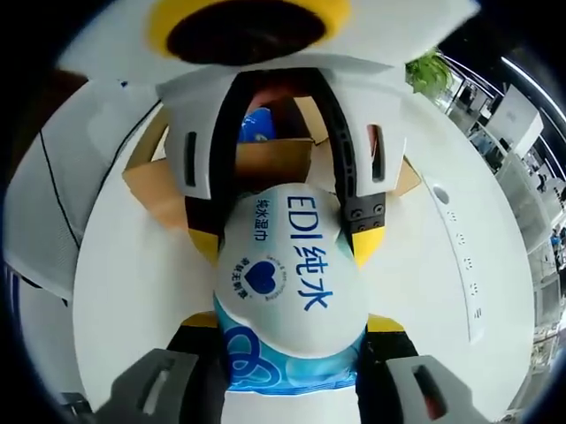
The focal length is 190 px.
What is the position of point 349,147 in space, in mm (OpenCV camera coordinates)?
(23, -32, 68)

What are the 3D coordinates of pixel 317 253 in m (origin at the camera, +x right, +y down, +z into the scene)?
(0.012, 0.012, 0.088)

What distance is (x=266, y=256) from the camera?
8.6 centimetres

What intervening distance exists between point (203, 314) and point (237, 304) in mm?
27

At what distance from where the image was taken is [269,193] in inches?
4.29

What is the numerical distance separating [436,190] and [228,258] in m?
0.341

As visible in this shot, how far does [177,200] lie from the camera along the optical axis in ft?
0.463

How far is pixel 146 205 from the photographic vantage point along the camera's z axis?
13.4 centimetres

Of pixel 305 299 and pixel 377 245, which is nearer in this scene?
pixel 305 299

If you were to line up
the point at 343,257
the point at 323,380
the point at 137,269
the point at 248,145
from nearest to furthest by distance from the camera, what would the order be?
the point at 323,380 < the point at 343,257 < the point at 248,145 < the point at 137,269

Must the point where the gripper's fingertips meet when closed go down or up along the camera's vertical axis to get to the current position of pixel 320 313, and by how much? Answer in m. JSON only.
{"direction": "up", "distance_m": 0.019}

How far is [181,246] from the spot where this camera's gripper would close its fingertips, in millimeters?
134

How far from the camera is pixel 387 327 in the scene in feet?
0.248

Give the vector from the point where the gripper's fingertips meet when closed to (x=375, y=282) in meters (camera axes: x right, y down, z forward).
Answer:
(0.073, 0.000, 0.042)

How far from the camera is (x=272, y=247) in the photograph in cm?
8.8

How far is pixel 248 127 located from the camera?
6.78 inches

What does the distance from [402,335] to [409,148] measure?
0.368 m

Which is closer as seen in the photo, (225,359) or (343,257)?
(225,359)

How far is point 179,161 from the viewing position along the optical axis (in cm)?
7.2

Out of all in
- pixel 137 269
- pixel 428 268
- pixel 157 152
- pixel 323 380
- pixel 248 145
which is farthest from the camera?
pixel 157 152

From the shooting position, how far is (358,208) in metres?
0.086

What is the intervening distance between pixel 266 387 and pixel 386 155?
0.379 feet

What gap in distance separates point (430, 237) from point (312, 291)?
0.221 meters

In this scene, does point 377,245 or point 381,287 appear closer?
point 377,245

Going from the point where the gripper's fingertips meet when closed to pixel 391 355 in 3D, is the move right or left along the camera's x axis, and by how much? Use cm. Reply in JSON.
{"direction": "right", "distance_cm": 2.9}

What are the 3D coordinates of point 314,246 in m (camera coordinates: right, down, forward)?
(0.011, 0.009, 0.091)

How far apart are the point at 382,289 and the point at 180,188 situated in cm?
19.0
